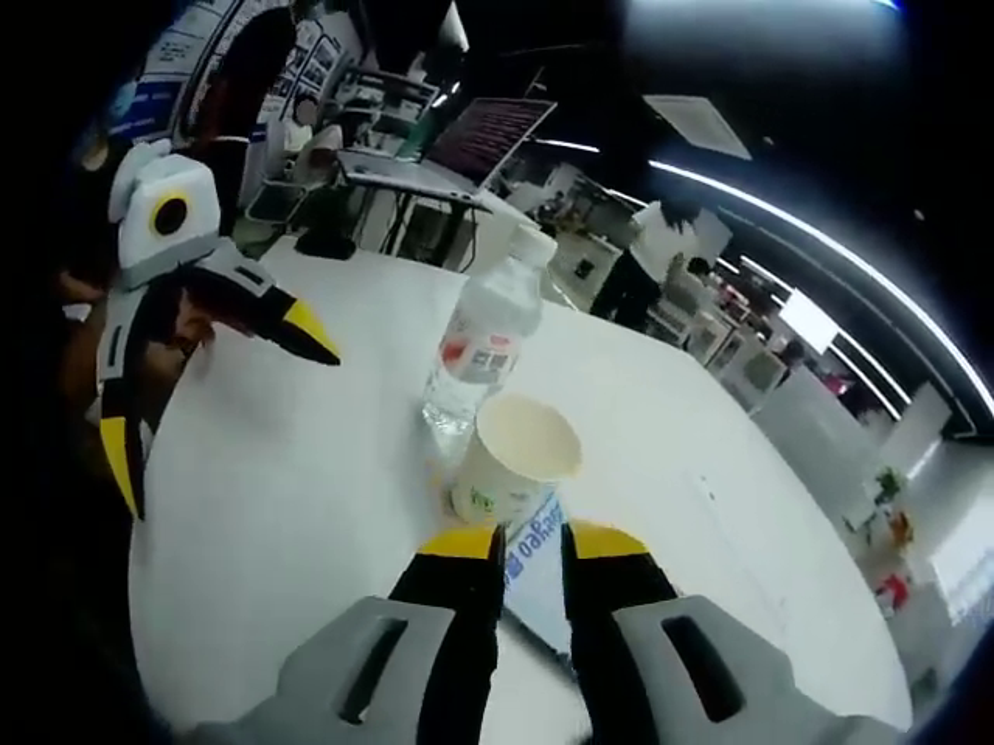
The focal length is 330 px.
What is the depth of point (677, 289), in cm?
271.9
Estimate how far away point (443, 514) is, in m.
0.21
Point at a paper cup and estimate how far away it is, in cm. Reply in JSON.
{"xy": [522, 450], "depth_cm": 18.2}
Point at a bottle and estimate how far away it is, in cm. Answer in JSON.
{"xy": [499, 309], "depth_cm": 21.1}
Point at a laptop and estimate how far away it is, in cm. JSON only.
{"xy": [477, 143], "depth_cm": 54.5}
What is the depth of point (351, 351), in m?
0.30
